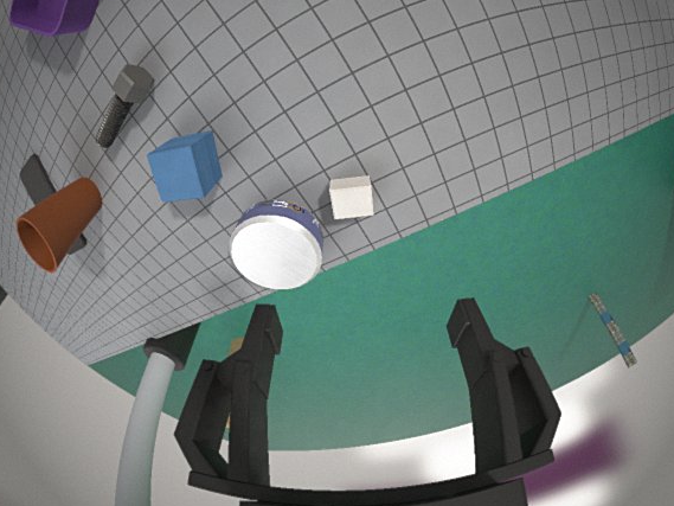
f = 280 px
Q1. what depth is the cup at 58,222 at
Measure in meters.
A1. Around 0.169 meters.

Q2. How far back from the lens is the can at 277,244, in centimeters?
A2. I'd say 23.0 centimeters.

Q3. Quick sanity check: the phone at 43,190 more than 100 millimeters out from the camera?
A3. yes

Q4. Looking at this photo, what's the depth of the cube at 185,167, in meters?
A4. Maybe 0.176 meters.

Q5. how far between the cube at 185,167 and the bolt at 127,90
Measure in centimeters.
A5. Close to 8.4 centimeters.

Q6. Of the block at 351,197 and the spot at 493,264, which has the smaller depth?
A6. The block at 351,197.

